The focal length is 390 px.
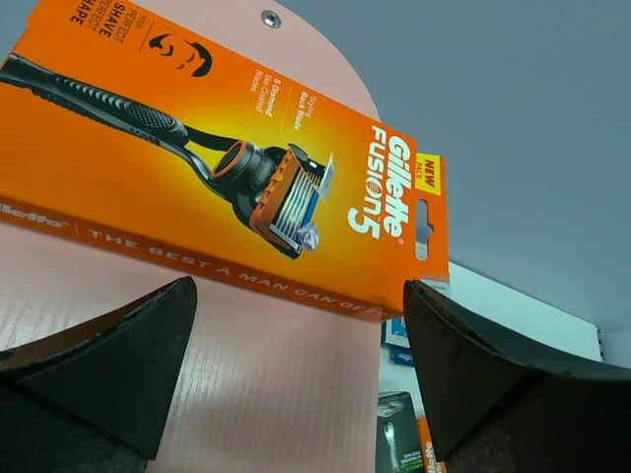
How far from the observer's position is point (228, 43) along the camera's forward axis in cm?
20.8

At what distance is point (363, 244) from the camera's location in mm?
164

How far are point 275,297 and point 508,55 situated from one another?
345mm

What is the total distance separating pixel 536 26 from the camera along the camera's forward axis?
333mm

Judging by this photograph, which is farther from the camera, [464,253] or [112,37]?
[464,253]

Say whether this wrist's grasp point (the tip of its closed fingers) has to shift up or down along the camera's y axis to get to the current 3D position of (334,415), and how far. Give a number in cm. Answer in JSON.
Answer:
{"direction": "down", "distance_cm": 5.5}

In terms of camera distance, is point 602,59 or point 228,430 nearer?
point 228,430

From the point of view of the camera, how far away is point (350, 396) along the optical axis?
0.166 meters

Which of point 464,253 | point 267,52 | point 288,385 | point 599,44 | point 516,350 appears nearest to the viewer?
point 516,350

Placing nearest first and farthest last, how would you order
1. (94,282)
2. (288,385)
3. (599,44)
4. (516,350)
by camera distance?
(516,350) → (94,282) → (288,385) → (599,44)

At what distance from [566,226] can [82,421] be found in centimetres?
66.4

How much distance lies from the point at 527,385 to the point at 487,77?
39.9 cm

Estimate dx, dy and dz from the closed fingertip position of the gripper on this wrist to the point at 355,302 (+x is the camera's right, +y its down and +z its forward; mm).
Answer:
(22, 8, 10)

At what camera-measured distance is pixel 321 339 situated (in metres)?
0.168

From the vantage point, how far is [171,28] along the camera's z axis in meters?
0.155

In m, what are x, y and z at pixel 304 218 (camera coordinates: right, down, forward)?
(-0.004, -0.009, 0.155)

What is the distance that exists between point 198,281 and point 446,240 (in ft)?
0.375

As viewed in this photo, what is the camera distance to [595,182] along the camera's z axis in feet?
1.602

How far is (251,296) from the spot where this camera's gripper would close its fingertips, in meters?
0.023

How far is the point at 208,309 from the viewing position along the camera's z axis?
149 mm

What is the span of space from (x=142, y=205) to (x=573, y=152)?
0.494m

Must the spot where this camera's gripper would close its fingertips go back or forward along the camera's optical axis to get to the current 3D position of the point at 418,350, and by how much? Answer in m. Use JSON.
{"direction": "back", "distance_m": 0.021}

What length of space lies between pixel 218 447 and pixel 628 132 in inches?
19.74

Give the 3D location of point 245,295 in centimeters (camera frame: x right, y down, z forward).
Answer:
(-2.8, 2.2, 15.8)

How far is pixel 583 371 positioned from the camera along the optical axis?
0.212 ft

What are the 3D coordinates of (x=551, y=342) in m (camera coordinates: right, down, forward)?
(0.503, 0.214, 0.809)

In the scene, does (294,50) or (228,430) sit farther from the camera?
(294,50)
